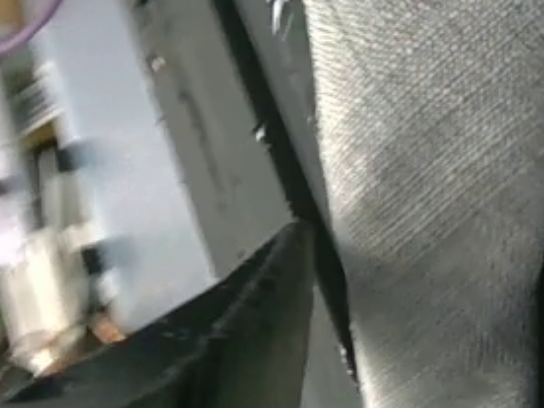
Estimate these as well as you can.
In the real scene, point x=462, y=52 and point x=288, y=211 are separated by 16.9cm, point to point.
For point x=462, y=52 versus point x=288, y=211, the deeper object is point x=288, y=211.
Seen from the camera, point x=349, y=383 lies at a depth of 26.6cm.
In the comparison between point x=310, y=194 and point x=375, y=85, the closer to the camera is point x=375, y=85.
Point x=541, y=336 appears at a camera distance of 12.3cm.
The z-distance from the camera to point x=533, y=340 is 12.9cm.
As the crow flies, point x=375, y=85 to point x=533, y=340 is 5.2cm.
